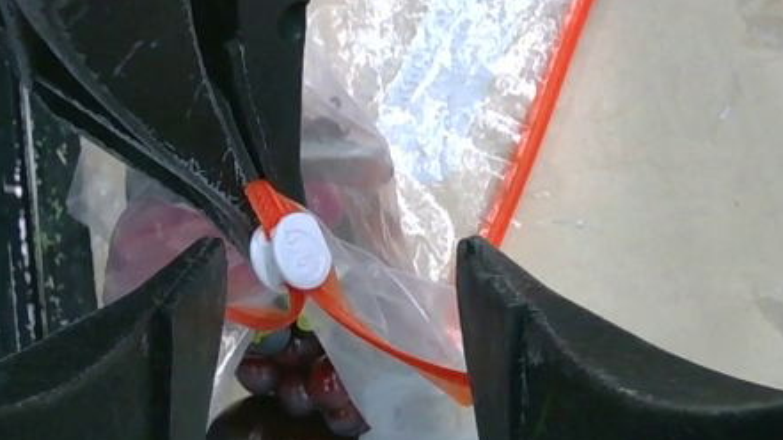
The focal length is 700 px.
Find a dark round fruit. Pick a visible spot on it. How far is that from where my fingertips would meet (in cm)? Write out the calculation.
Where the fingertips would meet: pixel (340, 250), depth ≈ 15.0 cm
Dark round fruit: pixel (327, 392), depth ≈ 26.4 cm
Ahead = object depth − fingertip depth = 26.4 − 15.0 = 11.4 cm
Right of the fingertips ≈ -0.6 cm
Down from the fingertips ≈ 6.6 cm
Distance = √(ahead² + right² + down²) = √(11.4² + (-0.6)² + 6.6²) = 13.2 cm
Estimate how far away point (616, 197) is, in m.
0.395
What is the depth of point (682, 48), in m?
0.413
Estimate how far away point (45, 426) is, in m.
0.061
